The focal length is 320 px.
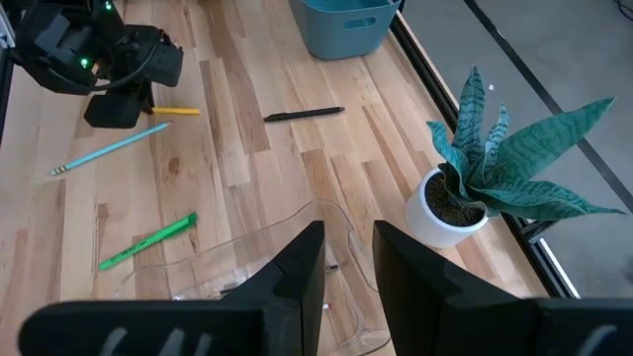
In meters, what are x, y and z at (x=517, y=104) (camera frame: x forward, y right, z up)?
(1.819, 1.118, 0.424)

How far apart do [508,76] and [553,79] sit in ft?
0.94

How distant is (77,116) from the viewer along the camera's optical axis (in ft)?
1.74

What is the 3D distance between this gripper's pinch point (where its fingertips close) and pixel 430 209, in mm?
350

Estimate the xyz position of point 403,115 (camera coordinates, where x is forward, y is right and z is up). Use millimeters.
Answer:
(587, 148, 116)

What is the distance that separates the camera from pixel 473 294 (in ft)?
0.20

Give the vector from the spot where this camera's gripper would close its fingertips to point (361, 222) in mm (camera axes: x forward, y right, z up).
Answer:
(374, 49, -49)

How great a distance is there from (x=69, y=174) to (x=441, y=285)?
0.58 m

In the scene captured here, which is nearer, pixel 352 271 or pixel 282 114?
pixel 352 271

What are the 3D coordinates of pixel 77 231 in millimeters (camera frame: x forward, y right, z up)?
(442, -341, -75)

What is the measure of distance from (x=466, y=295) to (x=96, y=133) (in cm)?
61.1

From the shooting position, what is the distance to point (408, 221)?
48.0 cm

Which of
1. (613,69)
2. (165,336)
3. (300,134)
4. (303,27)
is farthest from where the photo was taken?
(613,69)

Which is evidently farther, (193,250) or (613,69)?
(613,69)

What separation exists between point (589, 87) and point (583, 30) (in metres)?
0.56

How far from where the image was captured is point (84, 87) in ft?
1.13

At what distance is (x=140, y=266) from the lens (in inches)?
16.88

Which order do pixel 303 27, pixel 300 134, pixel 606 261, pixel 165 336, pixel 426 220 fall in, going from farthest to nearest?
1. pixel 606 261
2. pixel 303 27
3. pixel 300 134
4. pixel 426 220
5. pixel 165 336

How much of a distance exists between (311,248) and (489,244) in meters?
0.48

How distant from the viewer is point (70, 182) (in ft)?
1.56

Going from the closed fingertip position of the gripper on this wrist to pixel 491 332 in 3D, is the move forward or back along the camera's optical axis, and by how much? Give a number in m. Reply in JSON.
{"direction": "back", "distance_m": 0.064}

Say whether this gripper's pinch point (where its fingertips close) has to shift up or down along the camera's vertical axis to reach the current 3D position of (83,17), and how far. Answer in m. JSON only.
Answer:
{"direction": "up", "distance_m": 0.183}

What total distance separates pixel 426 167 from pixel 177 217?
15.74 inches

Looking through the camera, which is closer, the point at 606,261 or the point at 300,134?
the point at 300,134

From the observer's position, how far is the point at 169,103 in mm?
558

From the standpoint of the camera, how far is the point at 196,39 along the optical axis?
25.00 inches

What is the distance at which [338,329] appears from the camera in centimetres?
41.2
